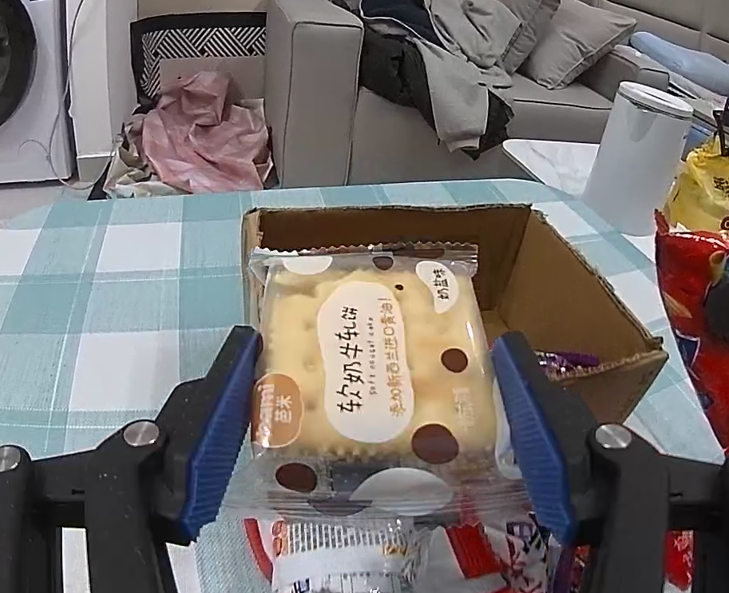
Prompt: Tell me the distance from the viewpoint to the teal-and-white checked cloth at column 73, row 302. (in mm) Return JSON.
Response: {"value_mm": 360}

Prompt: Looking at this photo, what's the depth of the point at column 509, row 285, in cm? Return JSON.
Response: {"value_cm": 37.5}

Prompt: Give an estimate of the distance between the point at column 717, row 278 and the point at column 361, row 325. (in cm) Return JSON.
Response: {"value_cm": 11.9}

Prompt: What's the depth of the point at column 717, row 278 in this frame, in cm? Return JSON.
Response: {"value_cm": 13.4}

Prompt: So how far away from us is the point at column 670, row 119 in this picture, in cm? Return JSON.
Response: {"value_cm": 62.1}

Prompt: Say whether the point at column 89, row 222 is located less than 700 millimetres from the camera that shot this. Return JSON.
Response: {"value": true}

